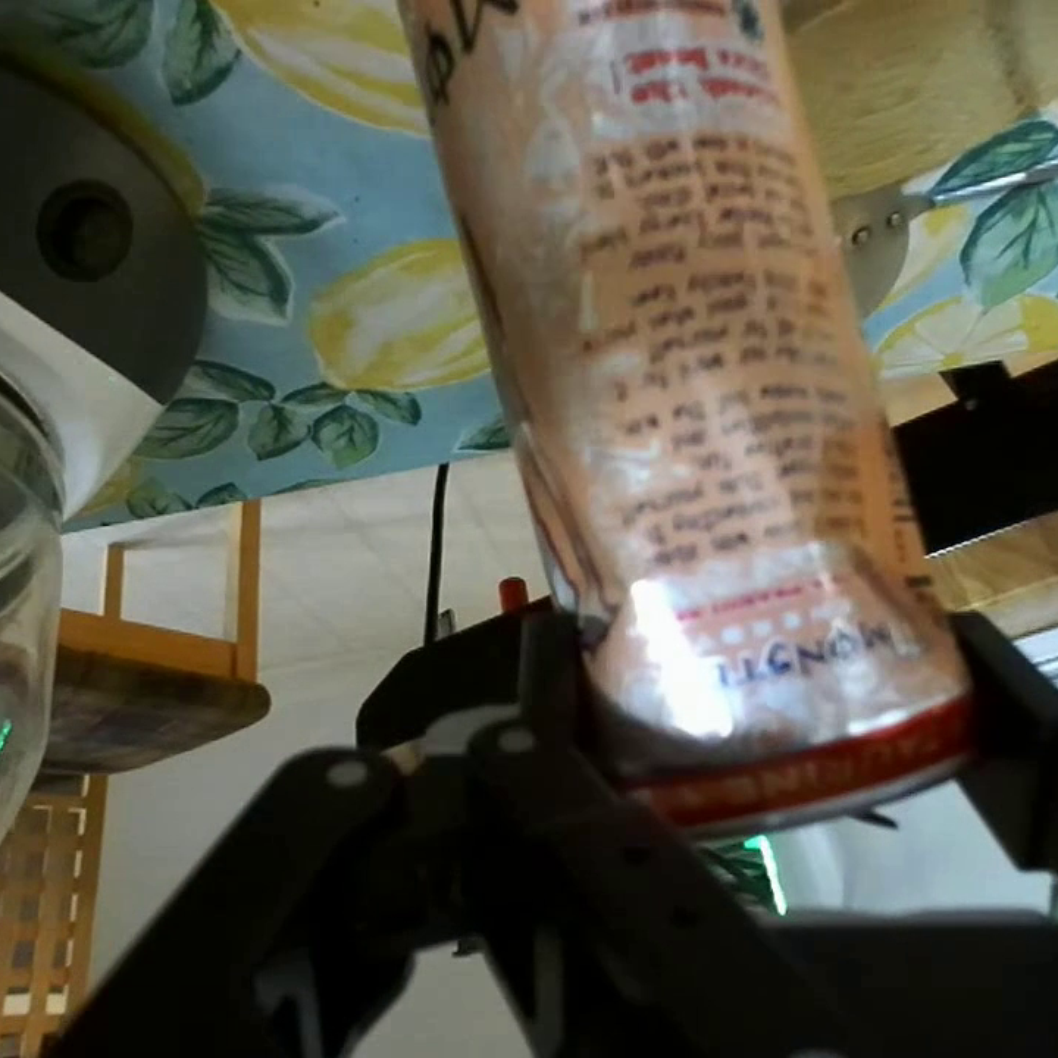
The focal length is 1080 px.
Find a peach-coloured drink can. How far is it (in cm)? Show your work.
Pixel: (682, 365)
Edge pixels: (514, 437), (862, 339)
Apparent size = sqrt((862 - 514)**2 + (437 - 339)**2) = 362 px
Physical size ~ 5.1 cm
Distance from the camera = focal length * physical size / apparent size = 1080 * 5.1 / 362 = 15.2 cm
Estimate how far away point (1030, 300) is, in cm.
37.6
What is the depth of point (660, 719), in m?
0.14
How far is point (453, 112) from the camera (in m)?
0.16
